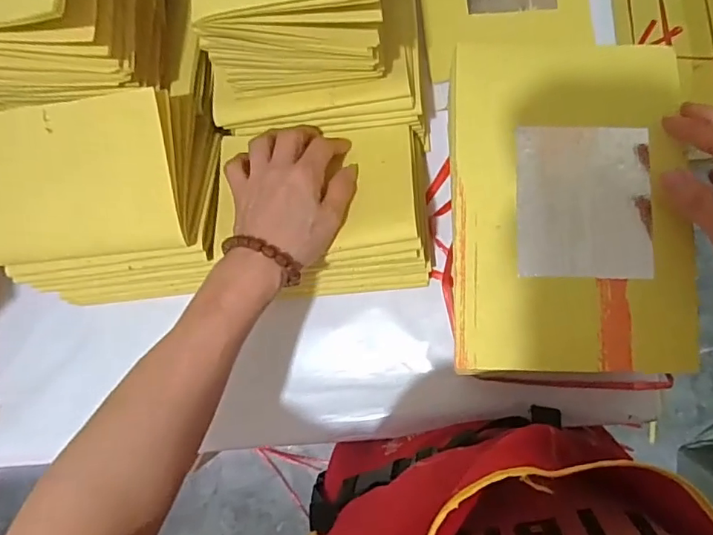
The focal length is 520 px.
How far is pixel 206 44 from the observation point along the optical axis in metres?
0.359

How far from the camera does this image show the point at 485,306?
34.0cm

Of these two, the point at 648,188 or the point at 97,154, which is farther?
the point at 97,154

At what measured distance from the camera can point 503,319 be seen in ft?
1.107

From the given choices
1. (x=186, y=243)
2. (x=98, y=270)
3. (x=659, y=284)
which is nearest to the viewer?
(x=659, y=284)

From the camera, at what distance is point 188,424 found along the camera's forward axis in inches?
12.91

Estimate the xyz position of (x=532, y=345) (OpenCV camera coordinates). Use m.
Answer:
(0.116, 0.051, 0.333)

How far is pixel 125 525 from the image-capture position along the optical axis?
29.8cm

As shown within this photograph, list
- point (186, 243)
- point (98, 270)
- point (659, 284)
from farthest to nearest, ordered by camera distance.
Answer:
point (98, 270), point (186, 243), point (659, 284)

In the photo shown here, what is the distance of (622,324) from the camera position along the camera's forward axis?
317mm

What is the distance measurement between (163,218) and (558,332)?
289 millimetres

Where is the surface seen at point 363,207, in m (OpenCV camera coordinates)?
(0.007, -0.047, 0.406)

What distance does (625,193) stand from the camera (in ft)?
1.070

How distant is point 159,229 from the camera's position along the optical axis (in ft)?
1.327

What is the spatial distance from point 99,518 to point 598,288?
0.305 meters

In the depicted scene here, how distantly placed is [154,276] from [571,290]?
328 millimetres

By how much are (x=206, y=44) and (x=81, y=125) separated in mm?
117

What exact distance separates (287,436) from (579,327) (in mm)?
274

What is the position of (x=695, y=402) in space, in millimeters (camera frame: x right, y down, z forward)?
(868, 345, 1248)

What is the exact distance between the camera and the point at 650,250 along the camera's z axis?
1.045 feet

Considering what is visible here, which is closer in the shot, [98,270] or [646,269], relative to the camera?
[646,269]

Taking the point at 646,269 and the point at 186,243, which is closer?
the point at 646,269

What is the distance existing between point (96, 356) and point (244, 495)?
0.964 m
